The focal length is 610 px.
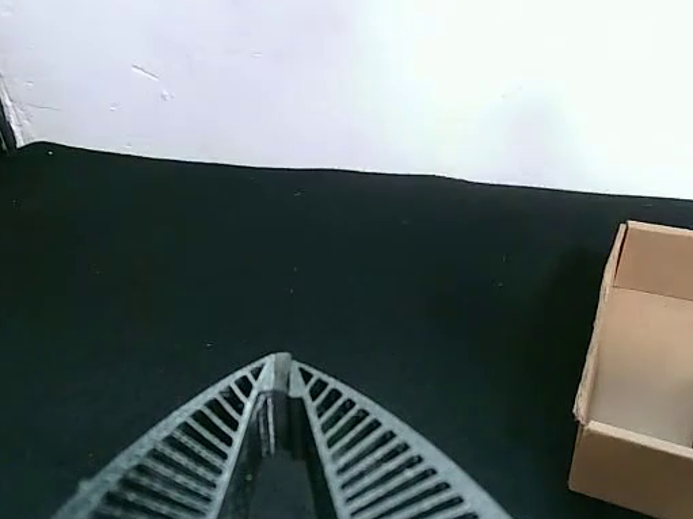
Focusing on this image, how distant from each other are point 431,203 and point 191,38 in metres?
0.27

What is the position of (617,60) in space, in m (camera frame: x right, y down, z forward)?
(0.205, -0.151, 0.468)

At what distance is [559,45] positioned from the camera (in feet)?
1.56

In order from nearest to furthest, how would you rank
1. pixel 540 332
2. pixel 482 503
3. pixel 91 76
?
pixel 482 503 < pixel 540 332 < pixel 91 76

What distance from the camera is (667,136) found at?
48.6 centimetres

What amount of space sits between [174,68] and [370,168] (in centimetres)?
21.4

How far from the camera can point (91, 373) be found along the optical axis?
375 millimetres

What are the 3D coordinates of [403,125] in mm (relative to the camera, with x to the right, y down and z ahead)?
(51, -120, 549)

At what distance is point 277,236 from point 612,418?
0.940 ft

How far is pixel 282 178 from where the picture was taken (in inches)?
23.30

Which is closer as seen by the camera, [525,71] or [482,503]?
[482,503]

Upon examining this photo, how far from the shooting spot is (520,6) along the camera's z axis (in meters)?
0.47

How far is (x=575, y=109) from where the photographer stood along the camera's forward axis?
496 mm

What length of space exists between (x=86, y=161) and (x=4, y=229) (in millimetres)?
149

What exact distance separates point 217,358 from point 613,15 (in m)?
0.37

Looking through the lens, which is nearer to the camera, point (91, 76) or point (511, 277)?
point (511, 277)

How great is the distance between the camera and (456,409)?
326 millimetres

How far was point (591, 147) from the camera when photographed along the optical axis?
50.8 centimetres

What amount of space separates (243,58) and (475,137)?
0.732 feet

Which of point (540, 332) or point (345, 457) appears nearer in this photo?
point (345, 457)

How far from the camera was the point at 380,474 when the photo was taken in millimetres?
92

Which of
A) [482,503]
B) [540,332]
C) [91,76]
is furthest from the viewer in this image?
[91,76]

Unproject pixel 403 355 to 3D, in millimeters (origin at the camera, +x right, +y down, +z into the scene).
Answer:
(34, 58, 367)
